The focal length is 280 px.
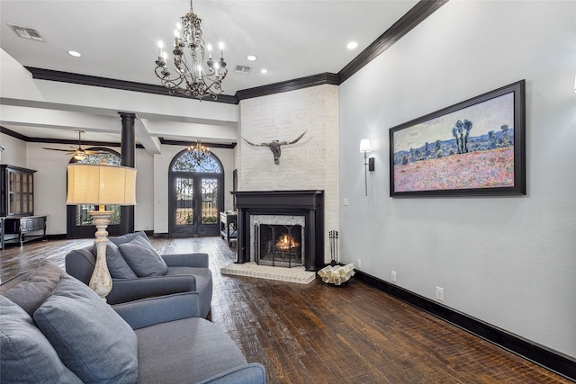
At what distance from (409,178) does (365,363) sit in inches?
78.2

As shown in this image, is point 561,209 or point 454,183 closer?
point 561,209

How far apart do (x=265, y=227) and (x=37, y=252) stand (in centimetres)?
580

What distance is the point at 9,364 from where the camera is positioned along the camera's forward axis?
808mm

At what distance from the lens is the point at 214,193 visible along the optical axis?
9641 mm

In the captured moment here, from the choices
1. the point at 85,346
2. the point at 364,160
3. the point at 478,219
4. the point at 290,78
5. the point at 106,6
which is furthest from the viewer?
the point at 290,78

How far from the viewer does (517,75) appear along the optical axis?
2156mm

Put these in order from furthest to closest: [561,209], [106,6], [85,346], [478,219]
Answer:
[106,6], [478,219], [561,209], [85,346]

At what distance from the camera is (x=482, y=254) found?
2404 mm

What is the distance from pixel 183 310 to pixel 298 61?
3.76 metres

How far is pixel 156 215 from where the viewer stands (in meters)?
9.03

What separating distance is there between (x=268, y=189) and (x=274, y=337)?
9.51ft

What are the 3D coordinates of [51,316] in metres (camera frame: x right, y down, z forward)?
(-0.86, 0.45, 1.01)

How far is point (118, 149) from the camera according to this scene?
30.0 feet

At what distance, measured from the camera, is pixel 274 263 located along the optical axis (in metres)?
4.84

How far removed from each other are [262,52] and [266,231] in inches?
116

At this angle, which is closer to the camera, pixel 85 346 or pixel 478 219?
pixel 85 346

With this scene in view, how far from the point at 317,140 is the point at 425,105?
198 centimetres

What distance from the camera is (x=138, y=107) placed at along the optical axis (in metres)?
4.97

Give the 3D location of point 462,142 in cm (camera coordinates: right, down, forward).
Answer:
(161, -46, 256)

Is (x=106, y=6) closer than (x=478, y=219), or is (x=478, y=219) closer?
(x=478, y=219)

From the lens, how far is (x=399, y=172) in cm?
332

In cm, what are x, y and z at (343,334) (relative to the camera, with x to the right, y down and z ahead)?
(51, 131, 253)
